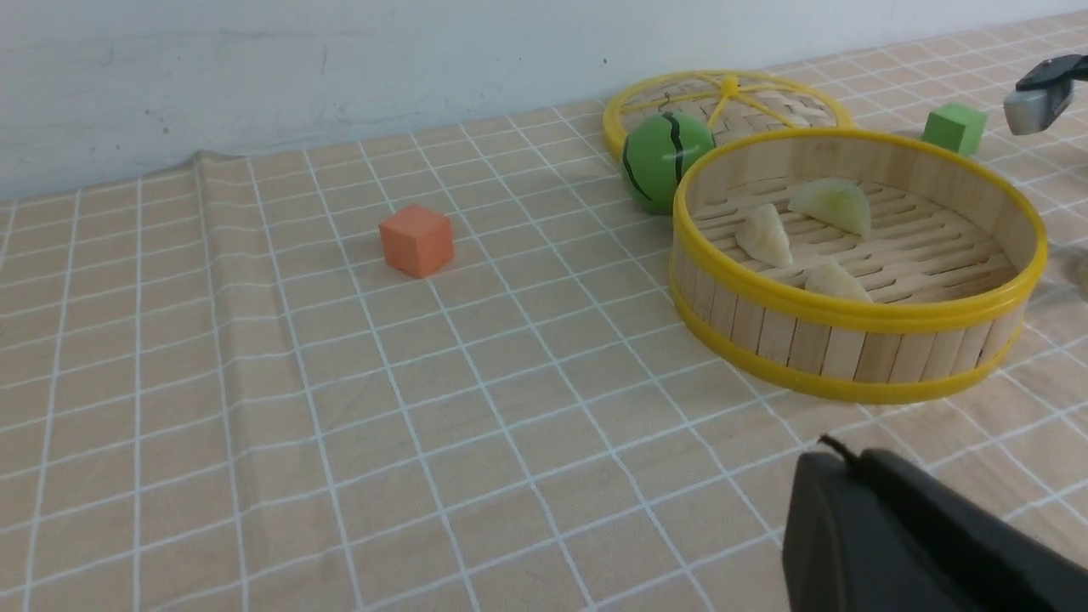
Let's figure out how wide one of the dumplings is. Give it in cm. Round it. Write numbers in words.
Three centimetres.
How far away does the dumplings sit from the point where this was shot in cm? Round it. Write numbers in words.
Fifty centimetres.
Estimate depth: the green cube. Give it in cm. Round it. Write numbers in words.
Sixty-two centimetres.
